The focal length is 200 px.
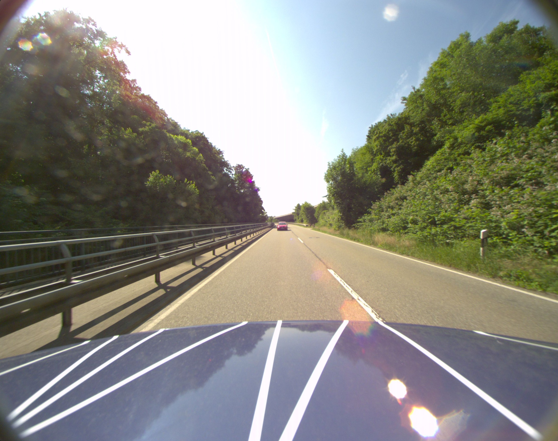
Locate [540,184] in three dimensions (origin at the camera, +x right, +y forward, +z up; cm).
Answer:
(900, 677, 130)

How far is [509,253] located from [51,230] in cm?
2228

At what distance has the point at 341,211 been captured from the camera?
66.1 feet

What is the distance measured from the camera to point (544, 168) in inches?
282

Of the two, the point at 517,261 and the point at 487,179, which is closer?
the point at 517,261

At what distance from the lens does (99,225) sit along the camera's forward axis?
14967mm

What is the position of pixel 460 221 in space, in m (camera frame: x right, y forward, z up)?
(7.57, 8.25, 0.04)

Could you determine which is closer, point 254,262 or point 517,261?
point 517,261

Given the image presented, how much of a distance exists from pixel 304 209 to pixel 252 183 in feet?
75.3

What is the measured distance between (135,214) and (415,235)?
28.1 m

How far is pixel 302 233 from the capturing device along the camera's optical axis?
996 inches

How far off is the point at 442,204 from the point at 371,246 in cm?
417

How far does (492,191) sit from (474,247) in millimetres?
3750

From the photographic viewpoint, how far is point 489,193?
23.3 feet

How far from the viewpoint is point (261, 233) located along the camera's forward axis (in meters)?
25.1

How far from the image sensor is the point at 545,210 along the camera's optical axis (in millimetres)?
5960

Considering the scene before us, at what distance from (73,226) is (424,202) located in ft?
78.0

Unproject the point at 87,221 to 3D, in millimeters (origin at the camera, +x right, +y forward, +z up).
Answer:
(-14461, 14751, 99)

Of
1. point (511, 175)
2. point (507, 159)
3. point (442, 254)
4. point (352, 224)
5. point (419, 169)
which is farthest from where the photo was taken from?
point (352, 224)

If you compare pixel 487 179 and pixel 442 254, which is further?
pixel 487 179

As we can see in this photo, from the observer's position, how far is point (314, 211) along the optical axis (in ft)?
231

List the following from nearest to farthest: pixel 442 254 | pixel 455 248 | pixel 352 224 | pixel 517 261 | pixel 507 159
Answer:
pixel 517 261, pixel 442 254, pixel 455 248, pixel 507 159, pixel 352 224

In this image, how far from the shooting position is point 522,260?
490 cm
